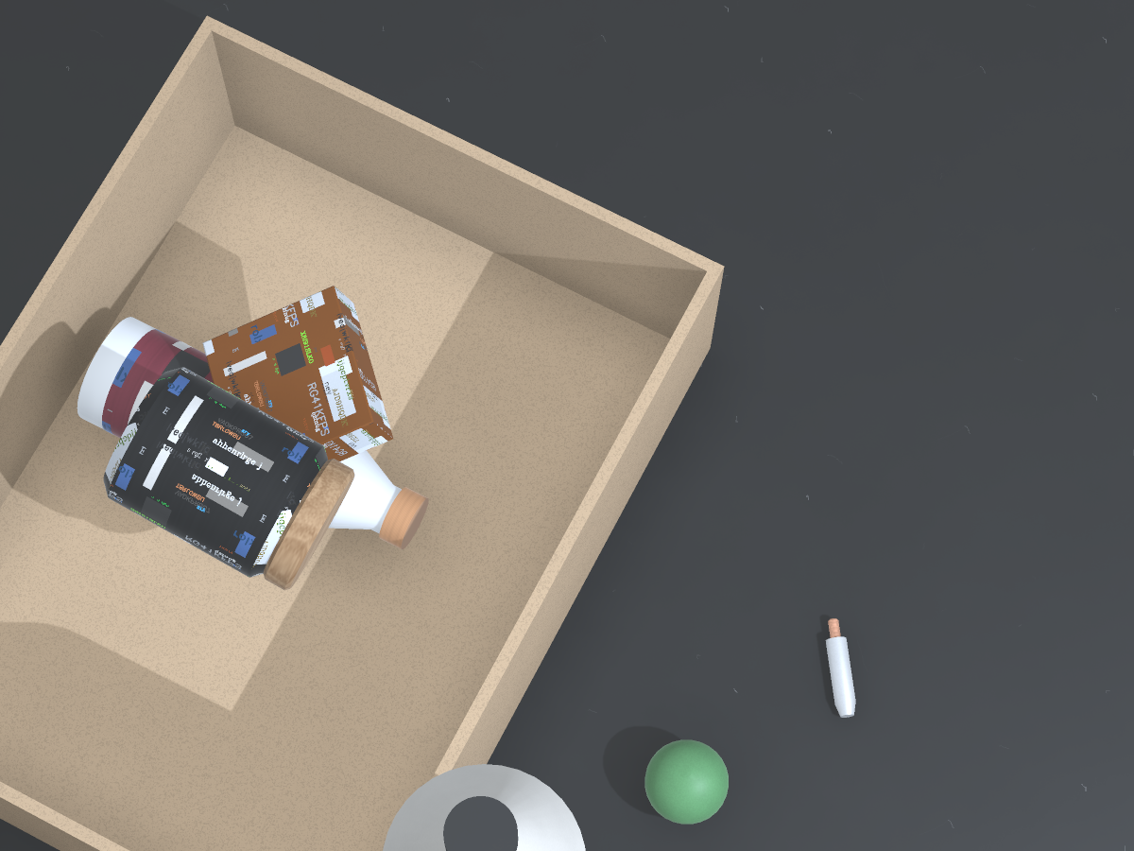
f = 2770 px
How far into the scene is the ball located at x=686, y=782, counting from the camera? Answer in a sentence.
The z-distance from the camera to the ball located at x=686, y=782 is 1.39 m.
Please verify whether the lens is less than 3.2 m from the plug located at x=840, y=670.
Yes.
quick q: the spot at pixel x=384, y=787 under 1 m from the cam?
No.
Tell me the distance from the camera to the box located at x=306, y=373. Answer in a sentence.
The box located at x=306, y=373 has a depth from the camera of 1.40 m.
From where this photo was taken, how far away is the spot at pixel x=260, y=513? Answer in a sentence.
The distance between the lens and the spot at pixel x=260, y=513 is 1.32 m.
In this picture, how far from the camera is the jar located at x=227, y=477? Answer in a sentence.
The jar located at x=227, y=477 lies at roughly 1.32 m from the camera.
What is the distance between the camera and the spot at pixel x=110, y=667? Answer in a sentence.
As far as I can tell, the spot at pixel x=110, y=667 is 1.45 m from the camera.
